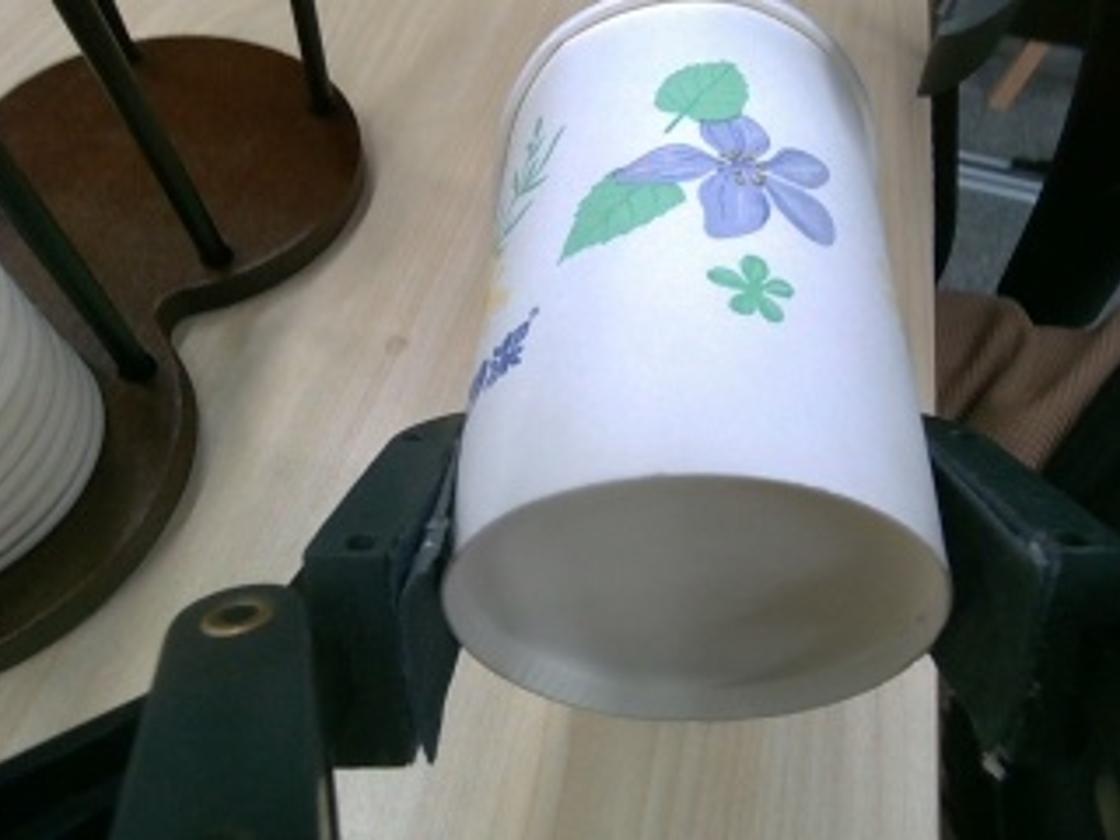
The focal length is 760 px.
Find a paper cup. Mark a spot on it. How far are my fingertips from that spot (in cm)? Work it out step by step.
Where the fingertips would meet: pixel (674, 470), depth ≈ 11.4 cm
Paper cup: pixel (698, 572), depth ≈ 6.7 cm
Forward = object depth − fingertip depth = 6.7 − 11.4 = -4.7 cm
Right of the fingertips ≈ -0.2 cm
Down from the fingertips ≈ 0.6 cm
Distance = √(forward² + right² + down²) = √((-4.7)² + (-0.2)² + 0.6²) = 4.7 cm
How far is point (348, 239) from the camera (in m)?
0.22
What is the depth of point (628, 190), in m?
0.07
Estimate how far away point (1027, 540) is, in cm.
6.4
